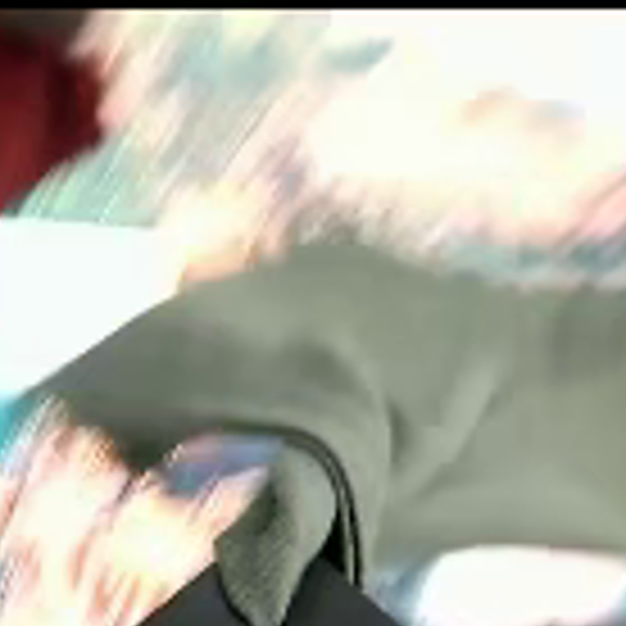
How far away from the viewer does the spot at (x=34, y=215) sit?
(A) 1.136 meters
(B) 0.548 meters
B
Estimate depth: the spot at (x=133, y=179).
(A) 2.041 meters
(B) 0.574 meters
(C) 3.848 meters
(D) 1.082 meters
B
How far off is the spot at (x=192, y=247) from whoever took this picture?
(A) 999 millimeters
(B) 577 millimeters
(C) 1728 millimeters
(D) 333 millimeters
B
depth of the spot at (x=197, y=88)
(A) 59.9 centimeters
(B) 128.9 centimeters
A
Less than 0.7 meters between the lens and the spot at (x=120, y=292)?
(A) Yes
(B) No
A
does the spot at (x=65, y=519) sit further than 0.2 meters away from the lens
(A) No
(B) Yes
B
